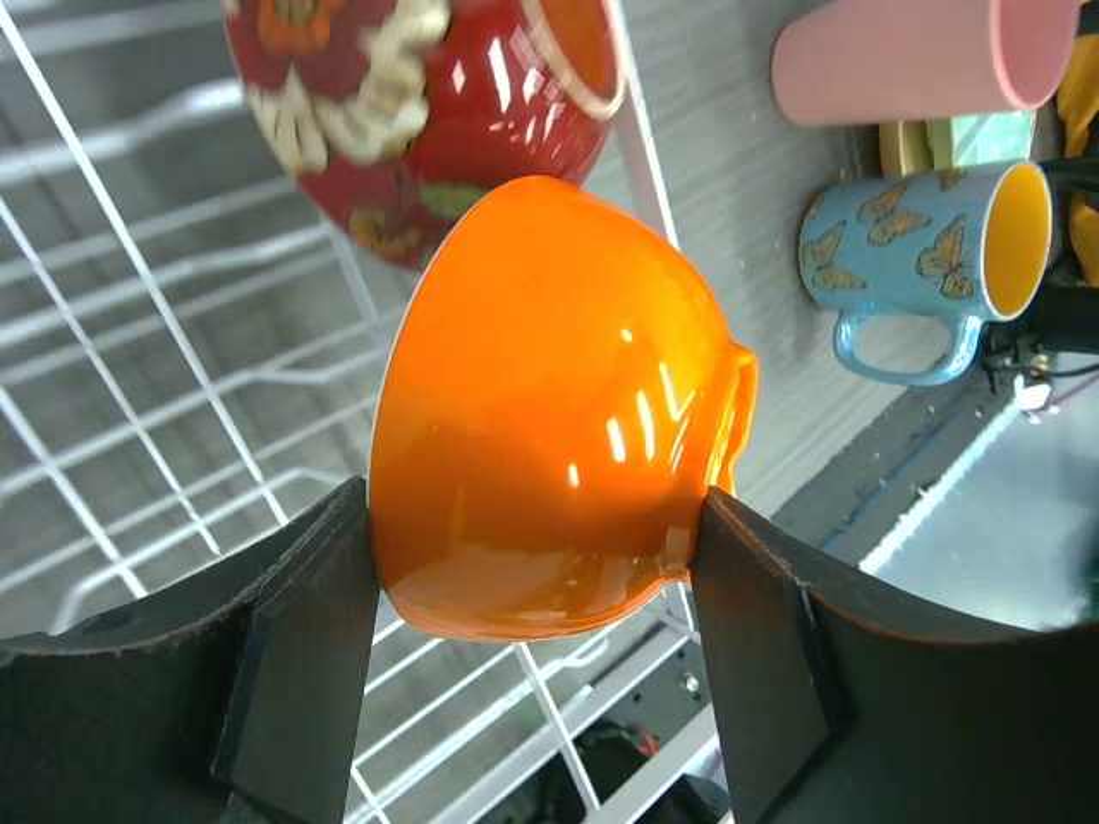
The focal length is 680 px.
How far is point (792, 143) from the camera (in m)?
0.419
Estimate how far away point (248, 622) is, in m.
0.077
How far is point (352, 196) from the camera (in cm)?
16.6
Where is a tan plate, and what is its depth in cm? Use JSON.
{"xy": [902, 141], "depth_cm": 44.0}
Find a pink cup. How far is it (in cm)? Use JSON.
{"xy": [861, 60], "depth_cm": 34.7}
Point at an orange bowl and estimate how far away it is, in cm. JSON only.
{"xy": [567, 404], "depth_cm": 12.4}
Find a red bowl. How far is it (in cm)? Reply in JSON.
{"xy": [402, 107], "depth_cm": 15.2}
